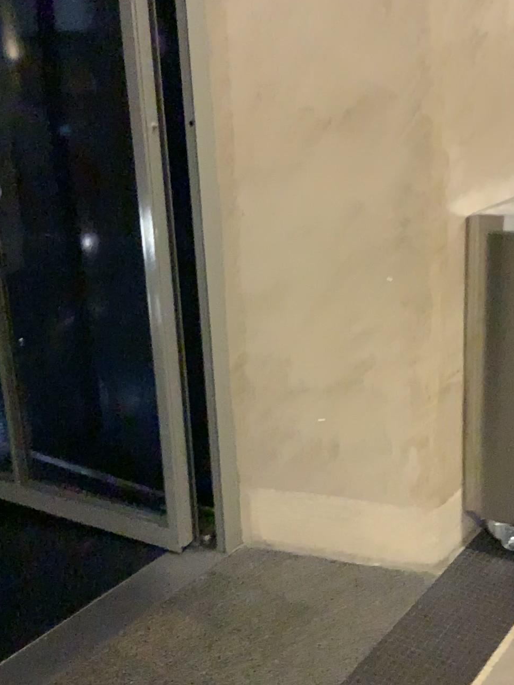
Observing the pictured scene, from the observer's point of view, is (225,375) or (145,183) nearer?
(145,183)

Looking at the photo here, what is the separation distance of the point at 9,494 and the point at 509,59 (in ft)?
7.01

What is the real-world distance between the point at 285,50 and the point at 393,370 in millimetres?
880

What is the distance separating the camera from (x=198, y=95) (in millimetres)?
2235

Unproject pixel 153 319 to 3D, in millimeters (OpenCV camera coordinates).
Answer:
(-290, -67, 2423)

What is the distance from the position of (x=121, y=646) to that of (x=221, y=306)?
36.3 inches

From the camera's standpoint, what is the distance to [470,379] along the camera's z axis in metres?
2.29

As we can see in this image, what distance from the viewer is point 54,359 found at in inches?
112

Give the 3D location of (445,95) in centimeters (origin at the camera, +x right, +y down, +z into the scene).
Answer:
(46, -60, 204)

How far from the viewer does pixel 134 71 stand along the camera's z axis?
2197 mm

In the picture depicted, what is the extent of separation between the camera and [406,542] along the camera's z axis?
244cm

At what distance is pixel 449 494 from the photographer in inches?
93.7

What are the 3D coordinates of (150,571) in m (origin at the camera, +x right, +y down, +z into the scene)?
(-0.31, 0.66, 2.50)

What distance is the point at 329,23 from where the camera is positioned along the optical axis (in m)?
2.06

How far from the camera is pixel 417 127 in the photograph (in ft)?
6.76

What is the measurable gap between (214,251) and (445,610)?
3.74 feet

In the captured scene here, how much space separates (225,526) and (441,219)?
3.82ft

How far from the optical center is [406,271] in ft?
7.19

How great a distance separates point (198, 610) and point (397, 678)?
23.0 inches
